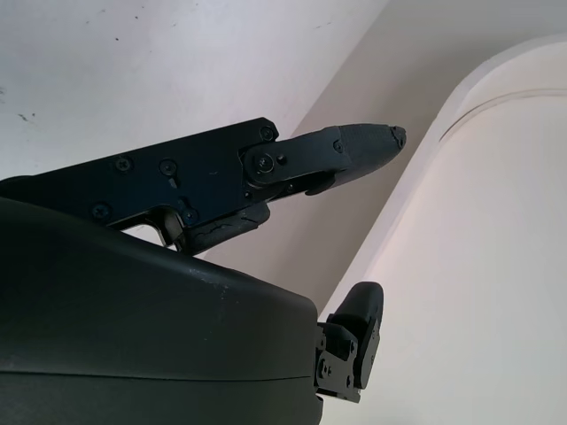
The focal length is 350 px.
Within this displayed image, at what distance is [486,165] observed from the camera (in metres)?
1.044

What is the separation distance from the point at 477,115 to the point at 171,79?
3.397ft

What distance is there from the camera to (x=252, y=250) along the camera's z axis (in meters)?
1.035

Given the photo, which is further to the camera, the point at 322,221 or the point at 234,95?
the point at 322,221

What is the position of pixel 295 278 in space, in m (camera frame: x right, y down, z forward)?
(0.013, 0.188, 1.015)

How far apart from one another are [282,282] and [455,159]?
0.649m

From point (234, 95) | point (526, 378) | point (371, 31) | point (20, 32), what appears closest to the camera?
point (20, 32)

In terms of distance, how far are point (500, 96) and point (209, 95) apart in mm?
1000

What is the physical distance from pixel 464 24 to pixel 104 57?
3.862 ft

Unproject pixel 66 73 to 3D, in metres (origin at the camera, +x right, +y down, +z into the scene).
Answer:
(-0.178, -0.112, 0.273)

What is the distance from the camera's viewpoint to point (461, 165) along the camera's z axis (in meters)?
1.059

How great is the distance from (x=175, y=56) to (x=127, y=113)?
0.264 feet

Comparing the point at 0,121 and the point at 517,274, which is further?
the point at 517,274

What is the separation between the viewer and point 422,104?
3.638 feet

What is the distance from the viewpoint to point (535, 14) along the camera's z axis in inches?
41.69

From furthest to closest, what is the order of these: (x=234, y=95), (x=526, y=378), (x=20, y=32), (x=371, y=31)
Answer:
(x=371, y=31) > (x=526, y=378) > (x=234, y=95) > (x=20, y=32)

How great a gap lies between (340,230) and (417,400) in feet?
1.631

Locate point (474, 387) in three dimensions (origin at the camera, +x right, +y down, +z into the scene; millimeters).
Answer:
(469, 444, 881)

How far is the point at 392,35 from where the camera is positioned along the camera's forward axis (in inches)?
42.21

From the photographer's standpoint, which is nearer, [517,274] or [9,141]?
[9,141]

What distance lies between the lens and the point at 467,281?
954mm

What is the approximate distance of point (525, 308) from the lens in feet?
2.969

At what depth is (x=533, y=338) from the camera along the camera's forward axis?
88.1cm
